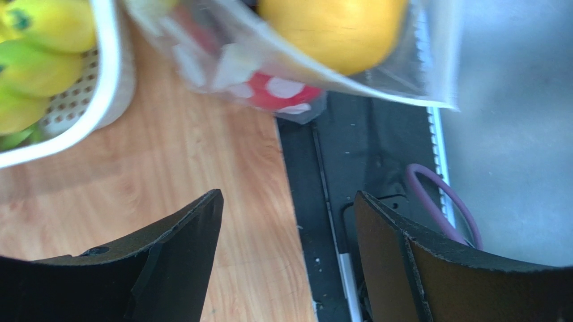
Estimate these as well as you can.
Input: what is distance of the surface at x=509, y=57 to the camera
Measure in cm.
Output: 29.5 cm.
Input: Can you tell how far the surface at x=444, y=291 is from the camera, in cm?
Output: 6.4 cm.
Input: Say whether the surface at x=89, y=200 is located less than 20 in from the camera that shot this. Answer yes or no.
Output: Yes.
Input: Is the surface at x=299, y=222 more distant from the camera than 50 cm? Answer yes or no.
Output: No.
